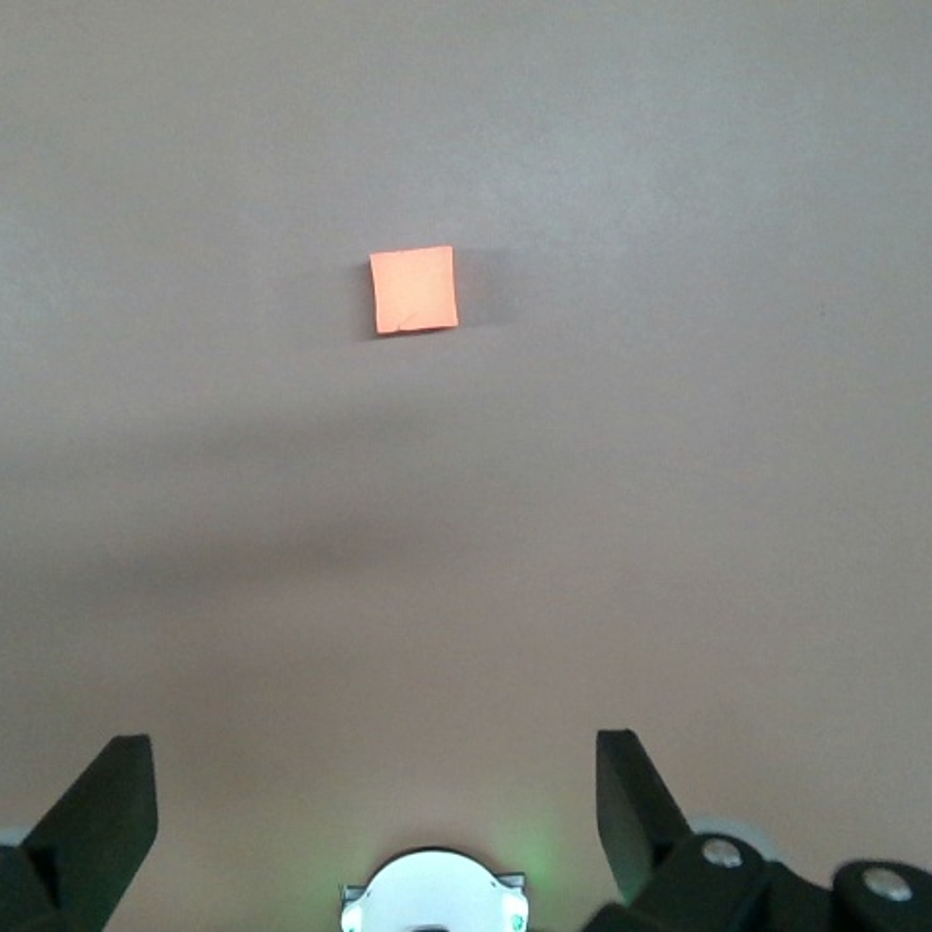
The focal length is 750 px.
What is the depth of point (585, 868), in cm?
75.1
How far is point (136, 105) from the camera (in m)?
0.595
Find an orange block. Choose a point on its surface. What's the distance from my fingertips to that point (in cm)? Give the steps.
Where the fingertips would meet: at (376, 742), depth ≈ 16.4 cm
Orange block: at (414, 280), depth ≈ 56.9 cm
Forward = object depth - fingertip depth = 56.9 - 16.4 = 40.5 cm
Right of the fingertips ≈ 0.2 cm
Down from the fingertips ≈ -20.2 cm
Total distance = sqrt(forward^2 + right^2 + down^2) = sqrt(40.5^2 + 0.2^2 + (-20.2)^2) = 45.3 cm
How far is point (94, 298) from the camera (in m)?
0.631
